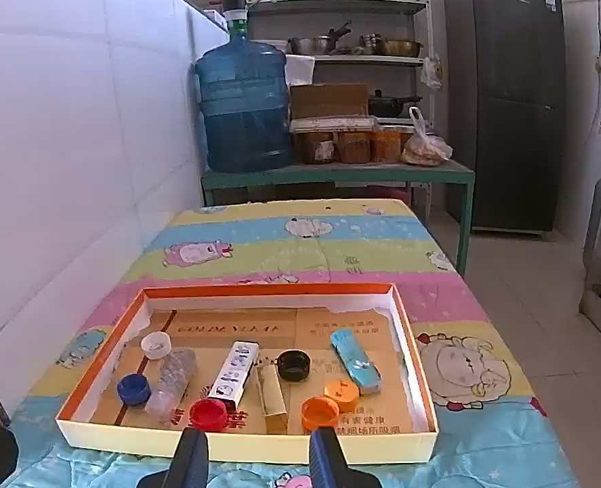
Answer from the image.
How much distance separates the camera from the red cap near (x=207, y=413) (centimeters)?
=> 31.8cm
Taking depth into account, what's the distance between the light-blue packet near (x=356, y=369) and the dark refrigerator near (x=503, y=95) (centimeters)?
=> 207.4cm
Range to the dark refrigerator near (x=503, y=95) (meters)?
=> 1.913m
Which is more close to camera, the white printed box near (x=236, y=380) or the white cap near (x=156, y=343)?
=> the white printed box
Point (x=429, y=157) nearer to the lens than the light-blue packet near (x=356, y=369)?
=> no
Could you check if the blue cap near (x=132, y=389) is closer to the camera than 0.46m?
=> yes
